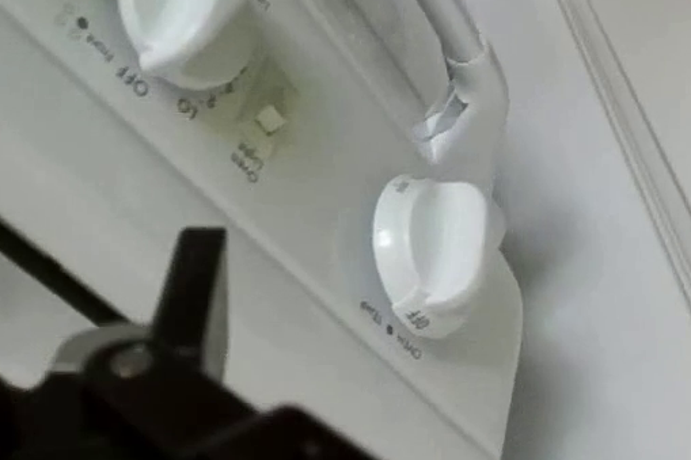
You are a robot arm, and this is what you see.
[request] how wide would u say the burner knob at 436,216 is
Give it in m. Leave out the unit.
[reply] 0.044
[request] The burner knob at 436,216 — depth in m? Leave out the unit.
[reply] 0.358
